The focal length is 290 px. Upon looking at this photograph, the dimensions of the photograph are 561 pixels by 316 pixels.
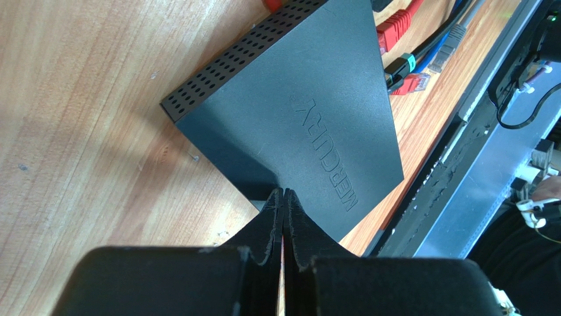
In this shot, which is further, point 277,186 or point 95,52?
point 277,186

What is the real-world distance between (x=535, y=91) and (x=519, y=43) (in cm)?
17.5

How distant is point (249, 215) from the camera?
0.184m

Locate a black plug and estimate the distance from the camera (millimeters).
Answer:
(399, 66), 191 millimeters

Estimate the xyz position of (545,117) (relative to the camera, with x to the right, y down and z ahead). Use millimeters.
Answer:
(581, -95, 625)

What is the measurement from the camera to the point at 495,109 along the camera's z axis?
1.223 ft

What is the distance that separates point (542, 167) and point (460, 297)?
99.9 cm

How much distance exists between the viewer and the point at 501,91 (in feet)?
1.144

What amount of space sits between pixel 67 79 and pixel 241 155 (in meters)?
0.068

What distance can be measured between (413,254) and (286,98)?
399 mm

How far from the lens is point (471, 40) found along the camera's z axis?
0.267 m

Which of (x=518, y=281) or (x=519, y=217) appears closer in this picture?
(x=518, y=281)

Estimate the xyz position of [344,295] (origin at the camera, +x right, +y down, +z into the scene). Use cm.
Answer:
(0.6, 1.4, 3.0)

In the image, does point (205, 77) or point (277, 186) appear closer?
point (205, 77)

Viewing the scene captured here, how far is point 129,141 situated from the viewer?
0.120 meters

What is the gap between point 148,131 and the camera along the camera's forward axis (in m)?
0.123

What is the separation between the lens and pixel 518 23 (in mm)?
311

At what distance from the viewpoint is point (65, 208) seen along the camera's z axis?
11.6 centimetres
